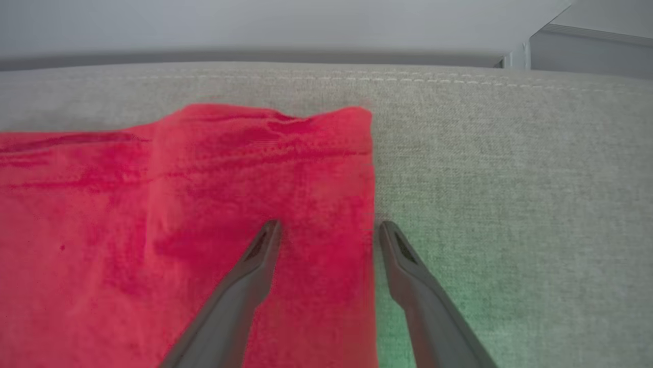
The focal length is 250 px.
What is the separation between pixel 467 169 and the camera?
123 mm

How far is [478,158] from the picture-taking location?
123 mm

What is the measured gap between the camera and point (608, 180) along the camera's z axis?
0.378ft

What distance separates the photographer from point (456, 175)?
121 millimetres
